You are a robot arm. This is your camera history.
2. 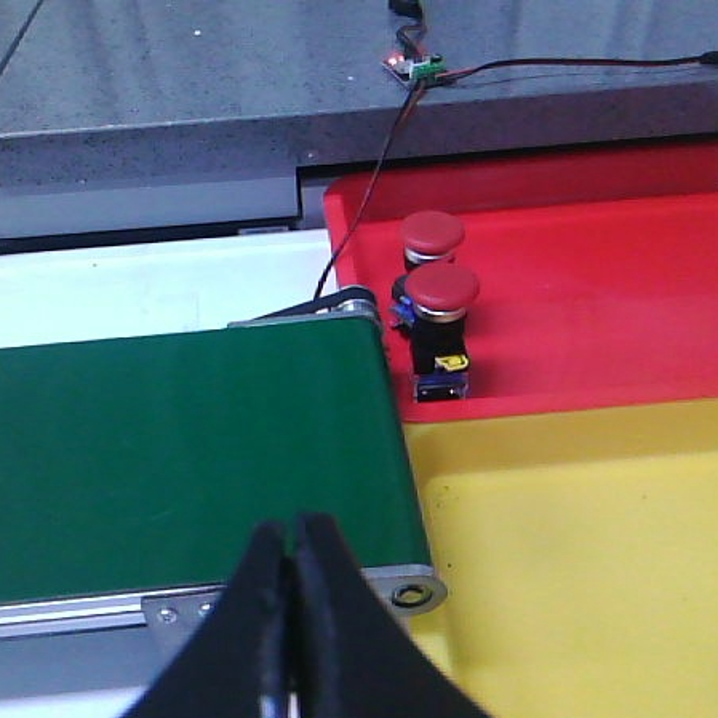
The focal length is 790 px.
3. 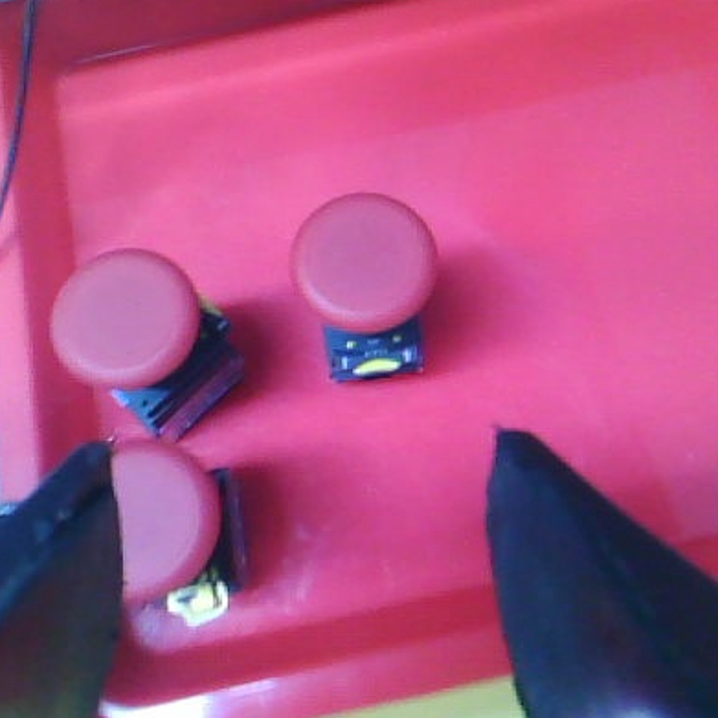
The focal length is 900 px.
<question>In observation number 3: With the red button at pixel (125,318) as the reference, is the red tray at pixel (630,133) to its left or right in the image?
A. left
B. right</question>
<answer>B</answer>
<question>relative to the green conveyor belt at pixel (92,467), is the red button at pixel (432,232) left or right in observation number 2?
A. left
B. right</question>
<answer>B</answer>
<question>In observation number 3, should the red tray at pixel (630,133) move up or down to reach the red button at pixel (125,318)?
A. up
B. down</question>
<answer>B</answer>
